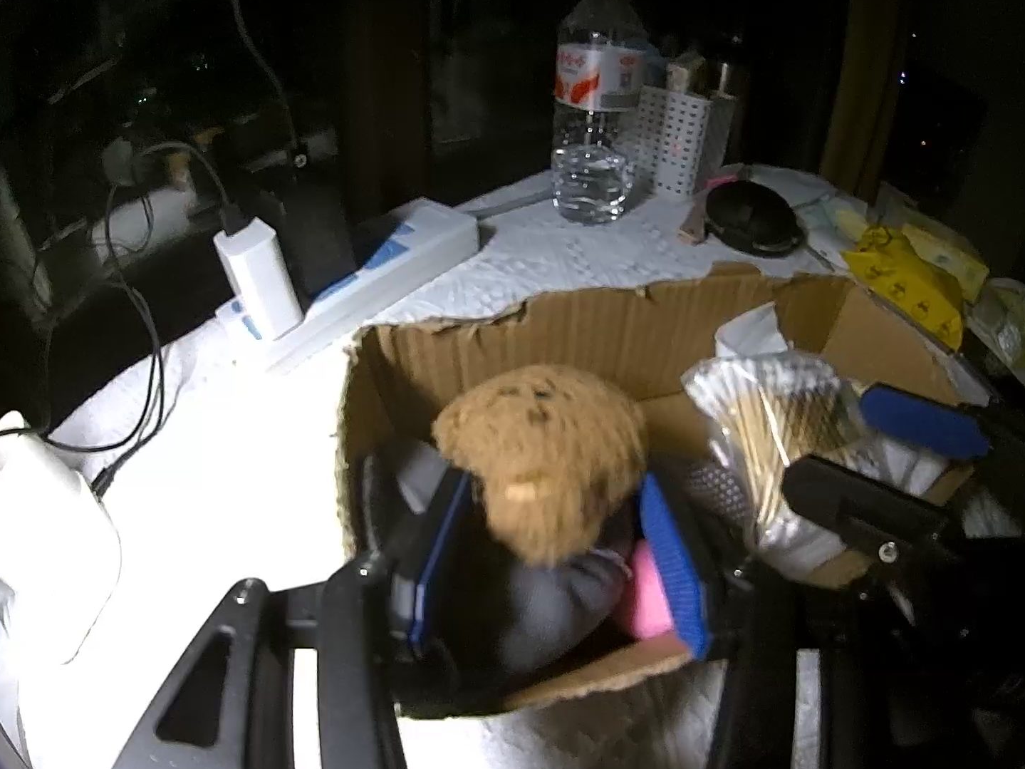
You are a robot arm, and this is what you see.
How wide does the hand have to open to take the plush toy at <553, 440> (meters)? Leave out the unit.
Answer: 0.047
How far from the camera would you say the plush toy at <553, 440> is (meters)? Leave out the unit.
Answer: 0.106
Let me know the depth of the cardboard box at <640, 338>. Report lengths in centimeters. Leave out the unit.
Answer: 18.8
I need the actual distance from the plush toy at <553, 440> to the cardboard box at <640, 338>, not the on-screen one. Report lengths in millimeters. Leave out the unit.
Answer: 96
